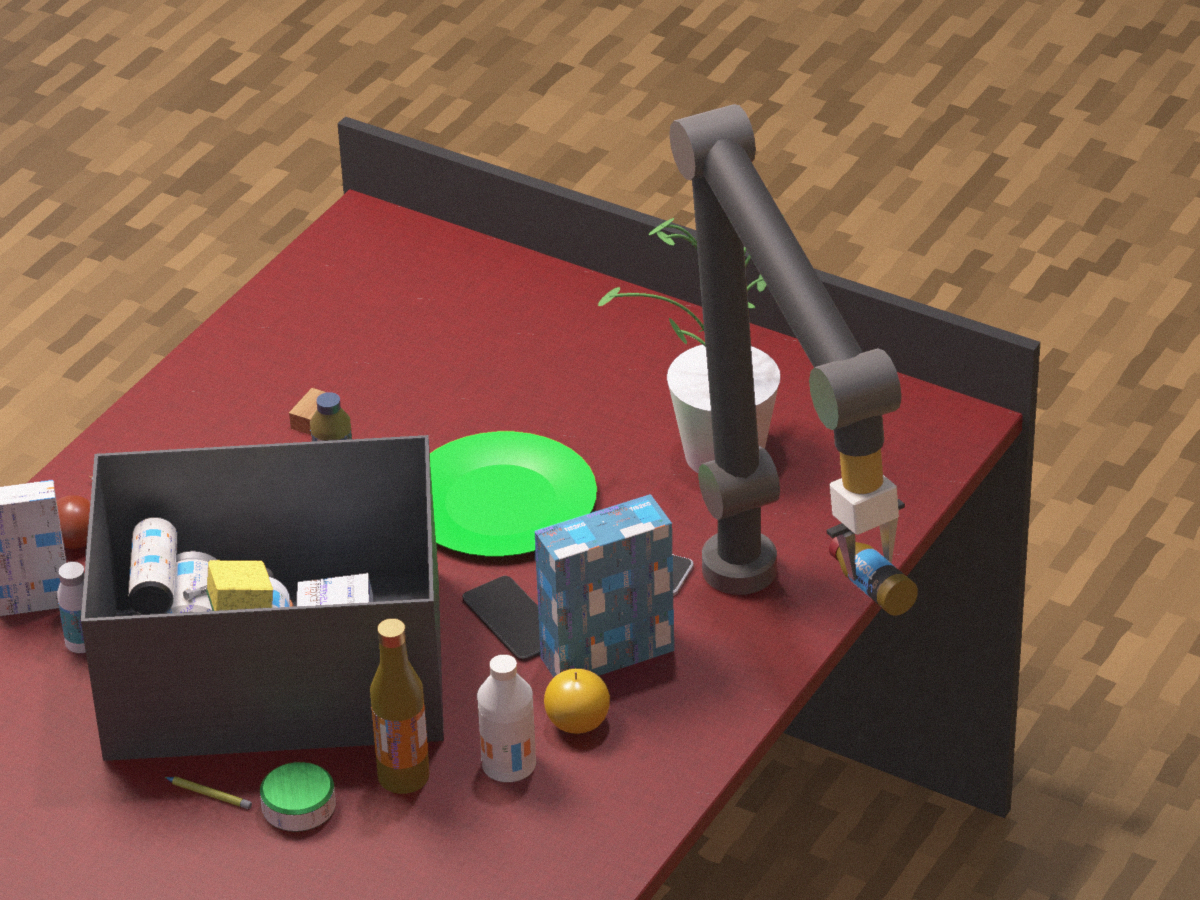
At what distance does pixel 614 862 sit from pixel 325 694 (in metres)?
0.40

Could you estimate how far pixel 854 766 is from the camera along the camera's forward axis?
5.24 m

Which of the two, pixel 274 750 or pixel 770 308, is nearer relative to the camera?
pixel 274 750

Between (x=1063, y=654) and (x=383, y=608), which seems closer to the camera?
(x=383, y=608)

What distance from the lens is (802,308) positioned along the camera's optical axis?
12.965ft

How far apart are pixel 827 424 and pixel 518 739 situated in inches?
21.64

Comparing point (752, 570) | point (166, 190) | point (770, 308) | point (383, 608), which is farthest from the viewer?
point (166, 190)

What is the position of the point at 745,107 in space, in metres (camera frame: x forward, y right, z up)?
(6.565, 0.264, 0.622)

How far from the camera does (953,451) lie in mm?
4633

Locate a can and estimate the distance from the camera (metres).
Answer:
(153, 567), 4.276 metres

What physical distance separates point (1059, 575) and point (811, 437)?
1.01 m

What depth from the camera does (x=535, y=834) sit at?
4.12 meters

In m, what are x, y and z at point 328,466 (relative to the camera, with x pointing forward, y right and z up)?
(4.354, -0.327, -0.020)

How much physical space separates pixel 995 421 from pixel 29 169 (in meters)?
2.41

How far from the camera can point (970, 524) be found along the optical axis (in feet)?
15.92

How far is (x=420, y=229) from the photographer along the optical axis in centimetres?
504.1

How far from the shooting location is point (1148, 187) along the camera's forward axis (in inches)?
249.52

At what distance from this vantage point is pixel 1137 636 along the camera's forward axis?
17.842 feet
